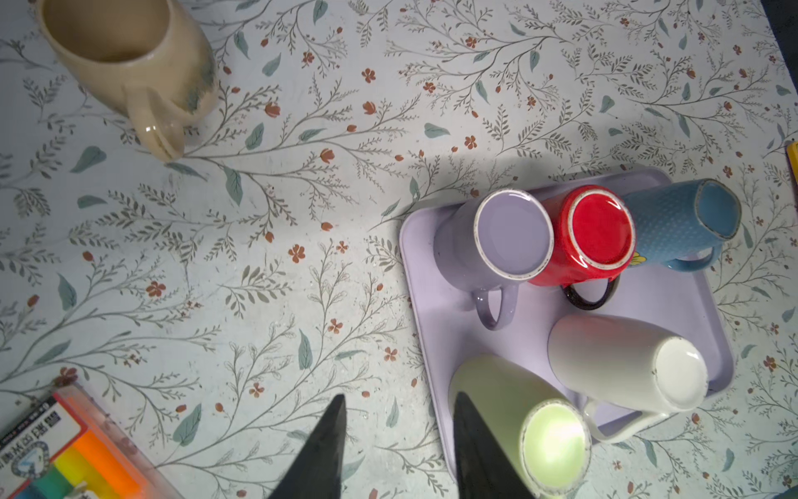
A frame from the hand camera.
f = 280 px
gripper cam: up or down to line up with the handle at (159, 130)? Tell me briefly.
Camera frame says up.
Is the gripper lined up with the purple mug at (494, 241) to within 5 cm?
nope
Based on the wrist camera, what up or down move of the end effector aligns it with the green mug at (538, 428)? Tell me briefly.
Nudge it 10 cm down.
Please report the distance between the lens and the tray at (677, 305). Tell me briefly.
The depth is 35 cm.
Would a 20 cm advance of the TCP along its approach vector fall short of the purple mug at (494, 241)?
nope
Forward distance along the approach axis, fingertips to the green mug at (538, 428)? Tell me briefly.
6 cm more.
The handle at (159, 130) sideways from the fingers: how far? Tell me briefly.
19 cm left to line up with the handle at (159, 130).
Which way is the tray from the gripper, left or right? Tell me briefly.
I'm going with right.
